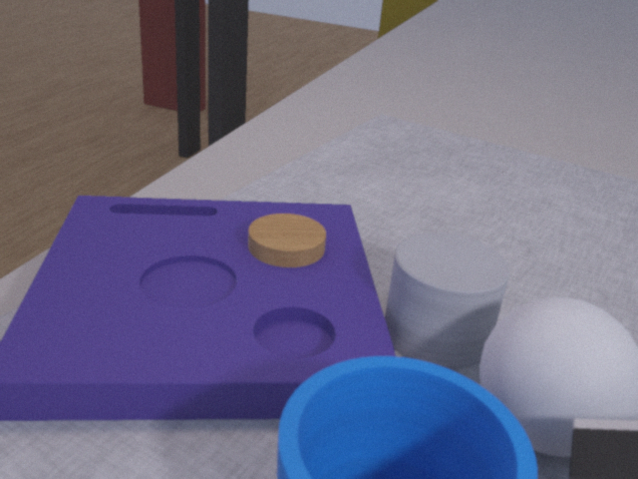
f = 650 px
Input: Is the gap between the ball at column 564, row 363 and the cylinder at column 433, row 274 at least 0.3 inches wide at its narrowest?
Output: Yes.
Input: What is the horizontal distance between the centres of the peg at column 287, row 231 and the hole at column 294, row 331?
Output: 2.6 inches.
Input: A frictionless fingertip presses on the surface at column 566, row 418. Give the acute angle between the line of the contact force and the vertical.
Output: 80°.
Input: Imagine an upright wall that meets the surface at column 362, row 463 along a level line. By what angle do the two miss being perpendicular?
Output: 81°.
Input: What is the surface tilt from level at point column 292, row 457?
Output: 0°.
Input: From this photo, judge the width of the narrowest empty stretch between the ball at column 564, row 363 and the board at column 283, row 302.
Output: 1.1 inches.
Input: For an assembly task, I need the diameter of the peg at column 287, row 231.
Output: 1.5 inches.
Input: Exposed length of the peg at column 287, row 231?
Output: 0.3 inches.
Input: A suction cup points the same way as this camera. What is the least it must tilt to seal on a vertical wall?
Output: 29°.
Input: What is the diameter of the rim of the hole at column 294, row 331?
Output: 1.3 inches.
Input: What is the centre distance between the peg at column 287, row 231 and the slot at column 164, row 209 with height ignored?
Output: 2.8 inches.
